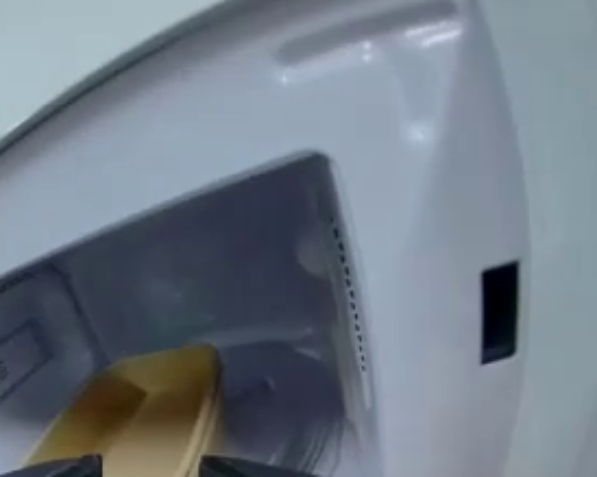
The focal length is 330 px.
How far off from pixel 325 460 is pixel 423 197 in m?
0.195

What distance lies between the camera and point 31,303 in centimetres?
28.2

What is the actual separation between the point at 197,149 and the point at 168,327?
344mm

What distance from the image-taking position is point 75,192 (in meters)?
0.065

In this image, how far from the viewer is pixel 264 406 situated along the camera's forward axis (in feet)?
0.838

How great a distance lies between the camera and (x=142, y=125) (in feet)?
0.210

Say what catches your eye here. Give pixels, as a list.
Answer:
- container (140, 404)

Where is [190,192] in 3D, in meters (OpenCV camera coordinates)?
(-0.022, -0.010, 0.068)

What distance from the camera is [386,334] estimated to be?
3.17 inches

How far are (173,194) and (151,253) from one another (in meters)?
0.306

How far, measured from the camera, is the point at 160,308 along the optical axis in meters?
0.355

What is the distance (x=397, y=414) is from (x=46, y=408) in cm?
35.5

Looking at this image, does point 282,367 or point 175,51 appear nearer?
point 175,51

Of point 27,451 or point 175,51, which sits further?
point 27,451

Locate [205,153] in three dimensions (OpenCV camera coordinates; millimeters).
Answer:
(-18, -18, 67)

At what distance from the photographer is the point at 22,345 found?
0.835ft

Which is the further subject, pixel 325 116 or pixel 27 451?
pixel 27 451

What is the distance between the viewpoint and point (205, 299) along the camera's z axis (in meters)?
0.357
